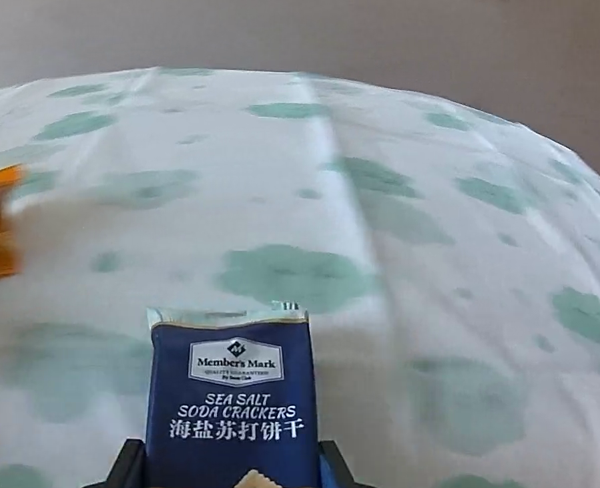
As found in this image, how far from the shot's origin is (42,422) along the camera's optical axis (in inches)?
4.31

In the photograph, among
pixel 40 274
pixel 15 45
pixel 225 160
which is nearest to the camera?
pixel 40 274

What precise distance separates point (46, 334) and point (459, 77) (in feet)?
3.968

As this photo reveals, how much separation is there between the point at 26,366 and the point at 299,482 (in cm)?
11.1

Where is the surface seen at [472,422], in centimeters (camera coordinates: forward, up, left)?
(13.9, -6.4, -7.0)

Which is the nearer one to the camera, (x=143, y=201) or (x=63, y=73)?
(x=143, y=201)

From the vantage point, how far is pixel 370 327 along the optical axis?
16.7cm

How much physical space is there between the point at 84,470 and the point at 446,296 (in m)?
0.173

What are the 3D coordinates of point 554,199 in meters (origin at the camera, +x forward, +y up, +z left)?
(0.326, 0.054, -0.234)

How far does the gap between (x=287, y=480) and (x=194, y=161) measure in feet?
0.685

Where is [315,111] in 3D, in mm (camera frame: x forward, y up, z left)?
(354, 118, -17)

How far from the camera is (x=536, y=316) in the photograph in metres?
0.195

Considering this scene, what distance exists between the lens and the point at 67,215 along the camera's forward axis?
200 millimetres

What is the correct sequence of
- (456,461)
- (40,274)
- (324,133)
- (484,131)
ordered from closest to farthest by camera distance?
(456,461) < (40,274) < (324,133) < (484,131)

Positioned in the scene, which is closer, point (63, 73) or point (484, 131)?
point (484, 131)

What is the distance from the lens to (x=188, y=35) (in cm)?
96.5

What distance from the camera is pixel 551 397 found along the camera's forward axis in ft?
0.507

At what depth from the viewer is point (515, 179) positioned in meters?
0.334

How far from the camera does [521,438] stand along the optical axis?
0.446 ft

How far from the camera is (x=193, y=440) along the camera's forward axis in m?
0.100

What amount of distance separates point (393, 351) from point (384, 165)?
0.166 meters

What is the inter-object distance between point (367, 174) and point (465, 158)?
0.409 feet
